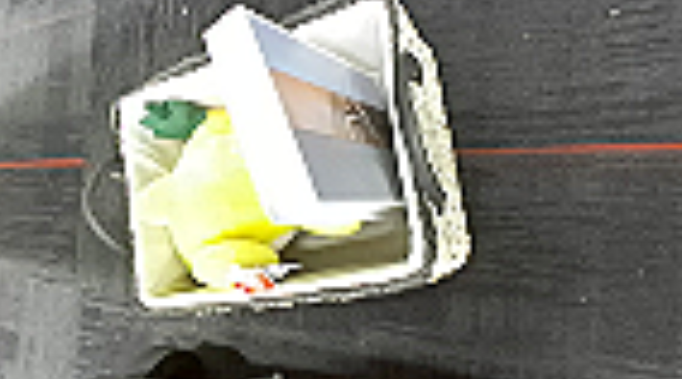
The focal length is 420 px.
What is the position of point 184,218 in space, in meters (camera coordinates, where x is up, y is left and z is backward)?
(-0.032, 0.170, -0.456)

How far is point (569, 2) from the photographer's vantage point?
1.571 ft

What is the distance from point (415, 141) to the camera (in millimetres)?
346

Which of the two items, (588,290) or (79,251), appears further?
(79,251)

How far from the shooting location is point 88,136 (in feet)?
2.792

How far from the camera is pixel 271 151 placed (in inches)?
11.96

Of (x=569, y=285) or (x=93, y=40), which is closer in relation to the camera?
(x=569, y=285)

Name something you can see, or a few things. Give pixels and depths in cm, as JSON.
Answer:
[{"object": "basket", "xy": [439, 213], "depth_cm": 39.1}, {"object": "dark carpet floor", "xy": [626, 261], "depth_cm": 43.1}, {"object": "pale box", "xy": [314, 122], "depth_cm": 34.1}]

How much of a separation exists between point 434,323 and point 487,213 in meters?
0.151

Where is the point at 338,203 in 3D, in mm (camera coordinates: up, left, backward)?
(-11, 2, -314)

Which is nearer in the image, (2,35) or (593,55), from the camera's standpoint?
(593,55)

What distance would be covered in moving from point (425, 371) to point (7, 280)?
96.3 centimetres

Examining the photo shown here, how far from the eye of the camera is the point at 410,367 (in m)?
0.524

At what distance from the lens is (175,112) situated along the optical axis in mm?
534

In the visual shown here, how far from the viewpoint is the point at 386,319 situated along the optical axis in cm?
54.3

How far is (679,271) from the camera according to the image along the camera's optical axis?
1.345 feet

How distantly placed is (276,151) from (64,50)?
2.812 feet

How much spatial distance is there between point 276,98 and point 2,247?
39.44 inches
